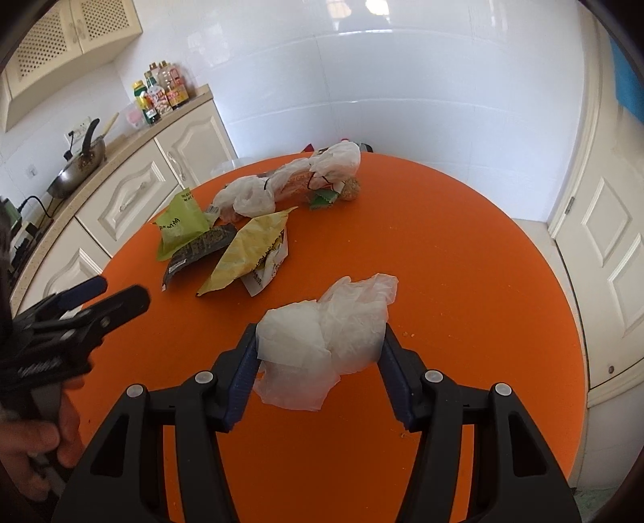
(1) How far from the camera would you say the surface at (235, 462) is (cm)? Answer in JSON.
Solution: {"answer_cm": 11.1}
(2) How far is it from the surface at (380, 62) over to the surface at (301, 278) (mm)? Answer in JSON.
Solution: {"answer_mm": 906}
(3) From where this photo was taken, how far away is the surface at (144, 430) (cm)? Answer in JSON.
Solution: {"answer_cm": 4.7}
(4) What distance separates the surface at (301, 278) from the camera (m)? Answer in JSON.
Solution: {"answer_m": 0.189}
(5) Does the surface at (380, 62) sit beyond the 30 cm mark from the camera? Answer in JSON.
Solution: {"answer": true}
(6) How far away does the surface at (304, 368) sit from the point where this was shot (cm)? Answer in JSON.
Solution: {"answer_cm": 9.6}
